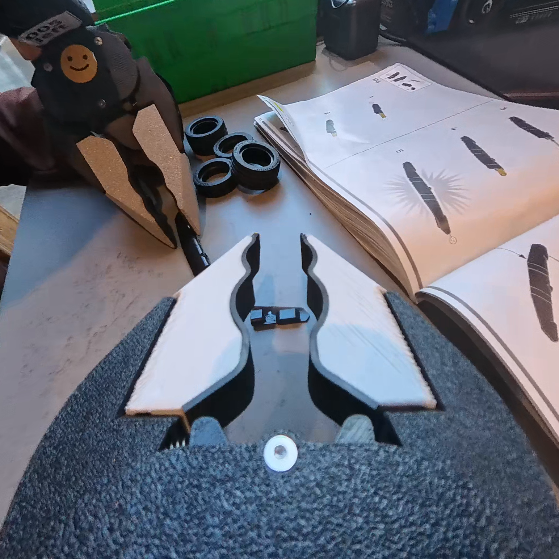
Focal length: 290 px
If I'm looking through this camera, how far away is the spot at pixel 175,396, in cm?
6.7 cm

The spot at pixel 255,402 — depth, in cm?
17.1 cm

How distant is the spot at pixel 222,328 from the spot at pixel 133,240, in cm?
21.7 cm

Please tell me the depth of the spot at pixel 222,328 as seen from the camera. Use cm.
8.4 cm

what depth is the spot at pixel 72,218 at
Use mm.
292 mm

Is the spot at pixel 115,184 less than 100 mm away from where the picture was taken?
no

